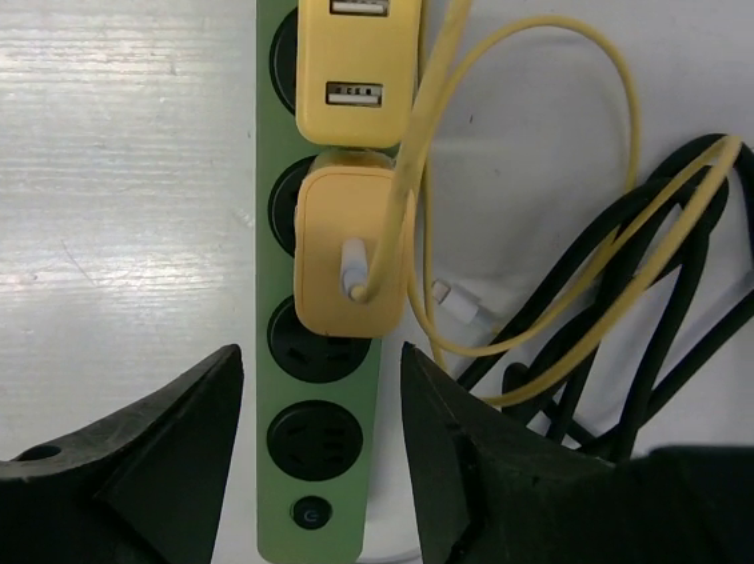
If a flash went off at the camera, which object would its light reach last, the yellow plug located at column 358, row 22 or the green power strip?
the green power strip
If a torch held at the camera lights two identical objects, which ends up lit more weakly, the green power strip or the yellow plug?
the green power strip
